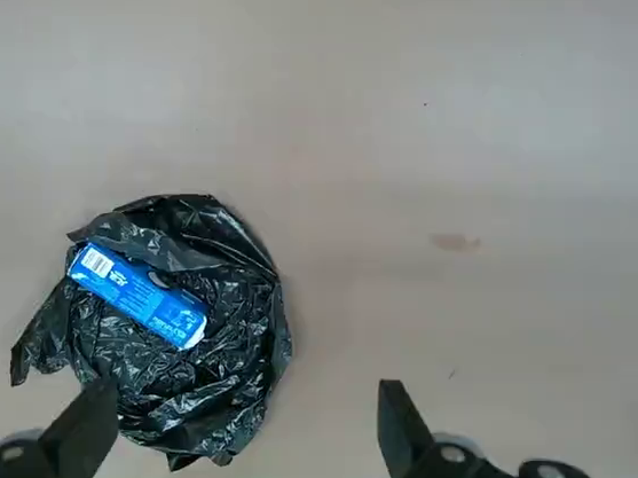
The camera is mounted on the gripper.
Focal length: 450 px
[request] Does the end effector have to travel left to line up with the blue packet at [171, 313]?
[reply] Yes
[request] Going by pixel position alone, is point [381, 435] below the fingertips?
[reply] Yes
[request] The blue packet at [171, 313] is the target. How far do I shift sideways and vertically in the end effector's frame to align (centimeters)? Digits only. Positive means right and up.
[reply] [-13.1, -9.4]
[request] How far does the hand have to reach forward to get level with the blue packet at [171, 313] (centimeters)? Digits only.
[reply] 40.8
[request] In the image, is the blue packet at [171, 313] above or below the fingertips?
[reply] Above
